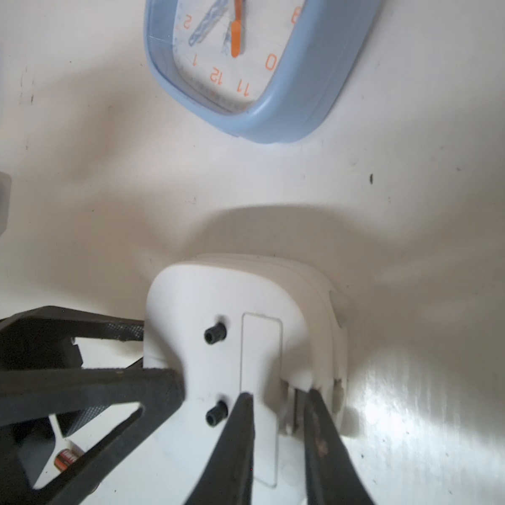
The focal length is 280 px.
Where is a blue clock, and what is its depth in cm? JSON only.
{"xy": [269, 86], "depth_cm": 9.8}
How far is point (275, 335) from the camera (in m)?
0.101
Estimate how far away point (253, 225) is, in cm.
14.2
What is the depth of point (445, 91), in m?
0.104
